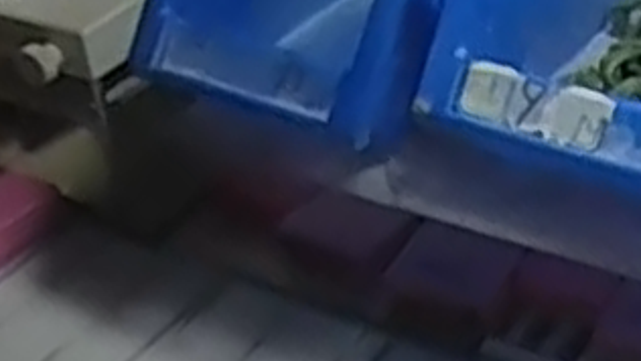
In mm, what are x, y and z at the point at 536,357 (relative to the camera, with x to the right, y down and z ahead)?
(93, 77, 580)

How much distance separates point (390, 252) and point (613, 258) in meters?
0.170

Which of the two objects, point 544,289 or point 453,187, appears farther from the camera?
point 544,289

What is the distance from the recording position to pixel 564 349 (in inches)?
22.74

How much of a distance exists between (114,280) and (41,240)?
42 millimetres

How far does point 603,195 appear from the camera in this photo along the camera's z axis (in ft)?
1.539

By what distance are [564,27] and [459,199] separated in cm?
9.9

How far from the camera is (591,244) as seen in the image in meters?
0.468

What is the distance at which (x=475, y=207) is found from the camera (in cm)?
49.6

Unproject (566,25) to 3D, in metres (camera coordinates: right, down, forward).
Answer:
(0.103, -0.065, 0.553)

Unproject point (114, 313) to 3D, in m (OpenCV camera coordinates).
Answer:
(-0.094, 0.061, 0.634)

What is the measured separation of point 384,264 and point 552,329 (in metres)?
0.085

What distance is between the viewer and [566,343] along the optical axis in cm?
57.8

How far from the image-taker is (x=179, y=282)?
0.632 meters

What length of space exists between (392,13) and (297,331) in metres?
0.180

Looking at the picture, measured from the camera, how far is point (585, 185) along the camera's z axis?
473 millimetres

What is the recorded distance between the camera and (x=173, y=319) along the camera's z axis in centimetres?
61.6

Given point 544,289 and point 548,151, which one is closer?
point 548,151

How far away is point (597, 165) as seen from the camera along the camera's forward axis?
0.462m

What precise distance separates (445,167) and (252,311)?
0.480 feet
